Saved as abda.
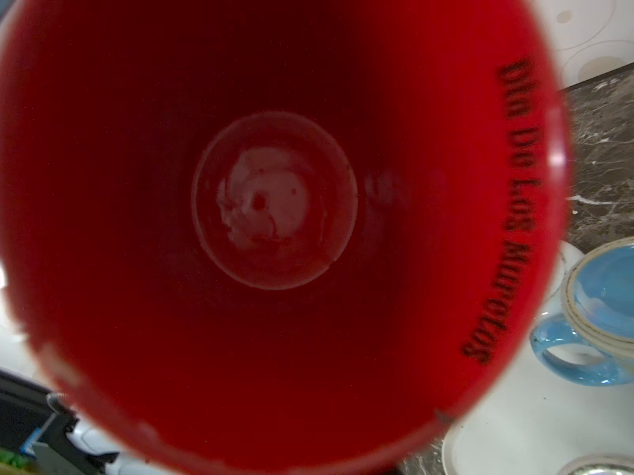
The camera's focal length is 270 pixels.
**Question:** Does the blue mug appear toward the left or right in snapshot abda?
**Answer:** Right.

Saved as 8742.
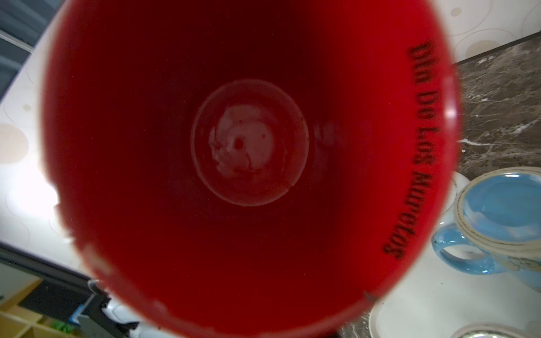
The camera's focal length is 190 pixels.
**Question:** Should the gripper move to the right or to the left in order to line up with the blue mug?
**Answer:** Right.

